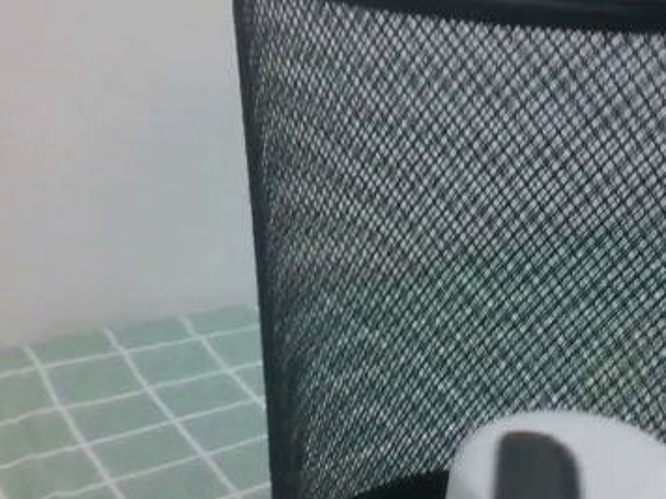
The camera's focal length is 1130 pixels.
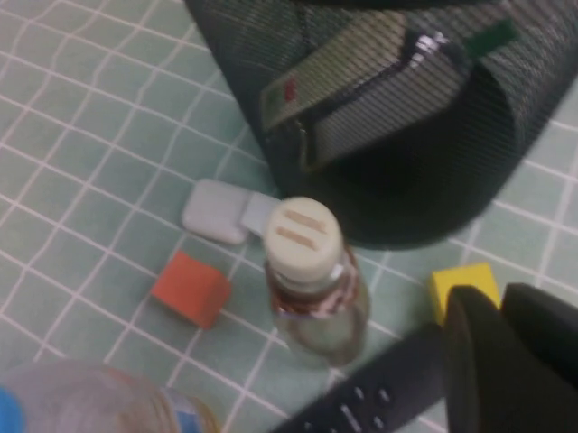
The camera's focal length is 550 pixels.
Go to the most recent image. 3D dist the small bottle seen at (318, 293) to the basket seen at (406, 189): 9.4cm
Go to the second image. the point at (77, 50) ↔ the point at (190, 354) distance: 27.1cm
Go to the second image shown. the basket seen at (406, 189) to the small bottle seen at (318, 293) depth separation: 6.3cm
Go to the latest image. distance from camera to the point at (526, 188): 35.6cm
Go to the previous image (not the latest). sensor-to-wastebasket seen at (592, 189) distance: 27.7cm
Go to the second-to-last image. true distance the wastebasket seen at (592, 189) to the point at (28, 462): 35.3cm
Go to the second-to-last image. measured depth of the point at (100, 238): 65.0cm
